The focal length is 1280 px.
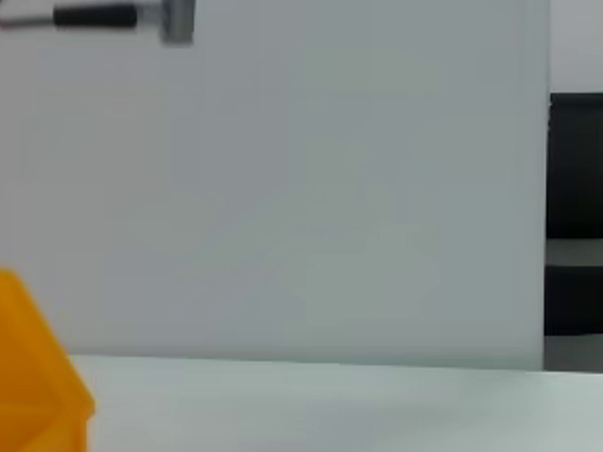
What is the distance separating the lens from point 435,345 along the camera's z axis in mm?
830

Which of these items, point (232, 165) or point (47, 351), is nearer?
point (47, 351)

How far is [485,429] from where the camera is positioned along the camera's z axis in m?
0.694

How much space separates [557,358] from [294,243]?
1763mm

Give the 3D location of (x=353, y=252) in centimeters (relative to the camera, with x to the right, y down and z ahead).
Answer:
(3.3, 1.7, 83.0)

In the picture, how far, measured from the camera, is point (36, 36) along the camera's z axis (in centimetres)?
84.8

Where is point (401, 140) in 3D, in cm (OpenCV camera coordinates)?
(6.3, -5.4, 81.2)

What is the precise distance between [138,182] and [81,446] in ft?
1.082

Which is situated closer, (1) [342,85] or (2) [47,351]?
(2) [47,351]

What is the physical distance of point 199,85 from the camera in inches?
32.73

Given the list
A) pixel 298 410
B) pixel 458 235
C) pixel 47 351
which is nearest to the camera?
pixel 47 351

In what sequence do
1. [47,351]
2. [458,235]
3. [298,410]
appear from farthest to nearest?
[458,235] > [298,410] > [47,351]

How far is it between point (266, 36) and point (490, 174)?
0.542 feet

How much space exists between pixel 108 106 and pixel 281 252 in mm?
148

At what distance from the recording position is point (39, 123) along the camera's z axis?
0.857 meters

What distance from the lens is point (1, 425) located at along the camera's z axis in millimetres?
549

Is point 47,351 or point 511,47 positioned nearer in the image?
point 47,351

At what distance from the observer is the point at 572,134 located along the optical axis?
8.348 ft

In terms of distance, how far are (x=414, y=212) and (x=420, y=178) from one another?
2.2cm

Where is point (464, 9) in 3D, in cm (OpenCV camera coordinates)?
(9.9, -13.1, 79.1)

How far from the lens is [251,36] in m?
0.820

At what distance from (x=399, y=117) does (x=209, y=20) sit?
136 millimetres

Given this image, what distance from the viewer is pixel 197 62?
2.721 feet
